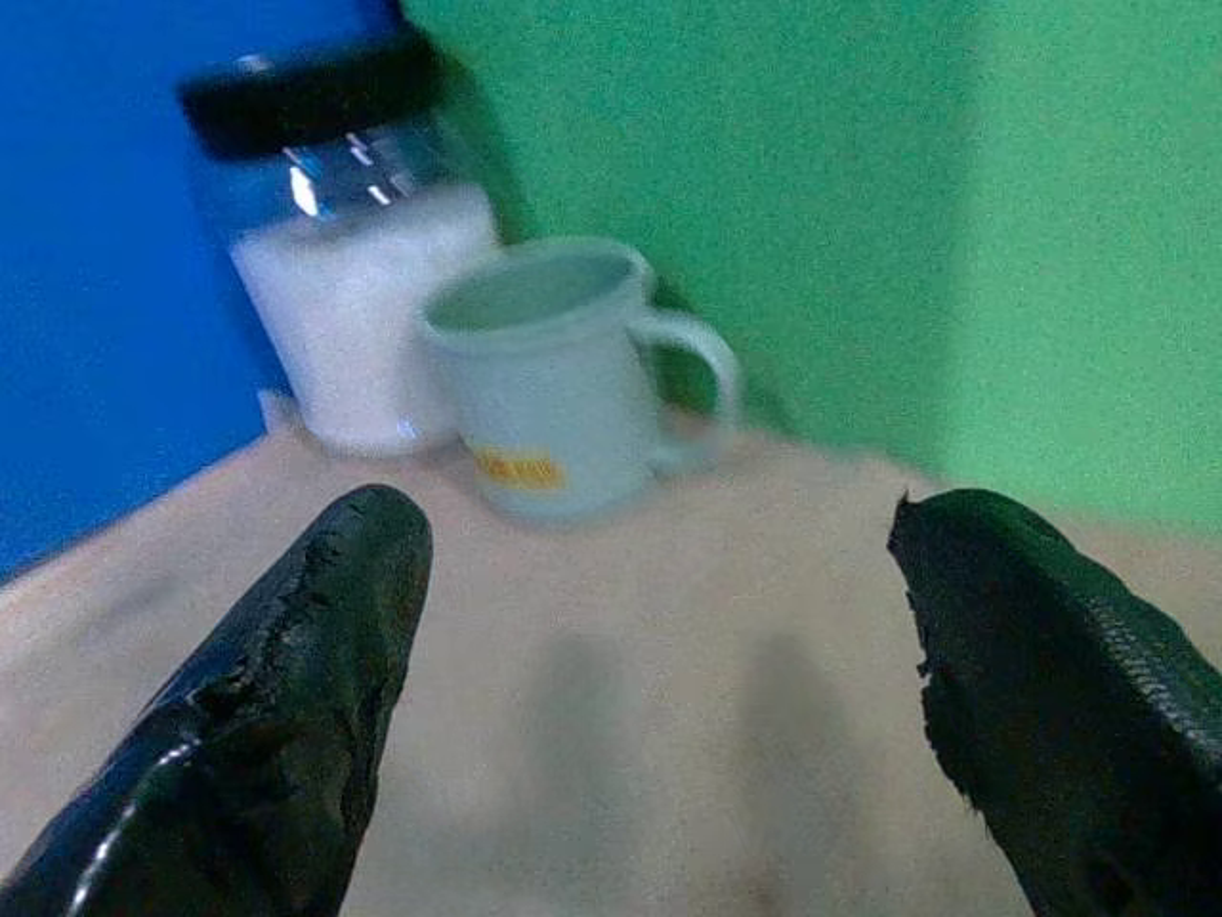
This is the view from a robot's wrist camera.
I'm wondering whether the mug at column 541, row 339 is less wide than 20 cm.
yes
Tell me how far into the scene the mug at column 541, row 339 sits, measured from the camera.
24.7 cm
